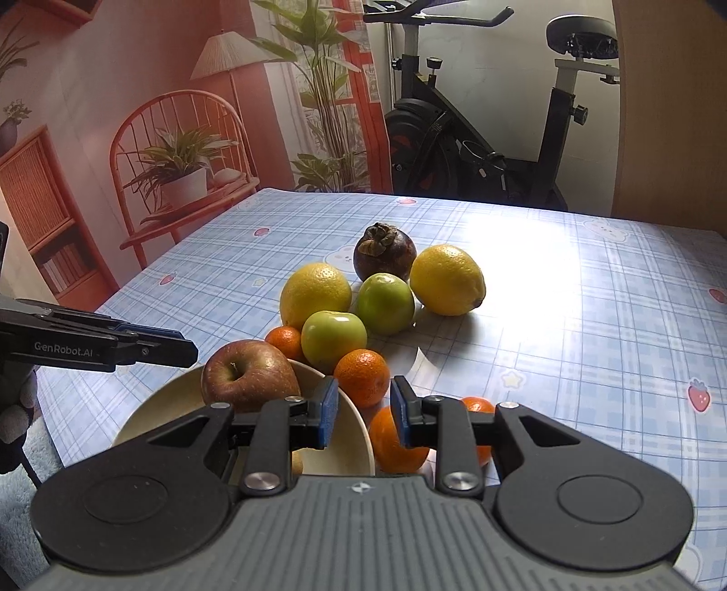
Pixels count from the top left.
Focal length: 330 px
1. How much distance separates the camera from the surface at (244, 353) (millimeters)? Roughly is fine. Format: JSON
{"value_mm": 195}
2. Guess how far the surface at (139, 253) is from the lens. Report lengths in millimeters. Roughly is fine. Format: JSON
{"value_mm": 839}
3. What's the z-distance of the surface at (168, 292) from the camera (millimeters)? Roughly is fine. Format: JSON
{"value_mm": 410}
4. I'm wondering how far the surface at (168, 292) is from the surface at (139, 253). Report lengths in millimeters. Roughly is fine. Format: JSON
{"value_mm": 591}
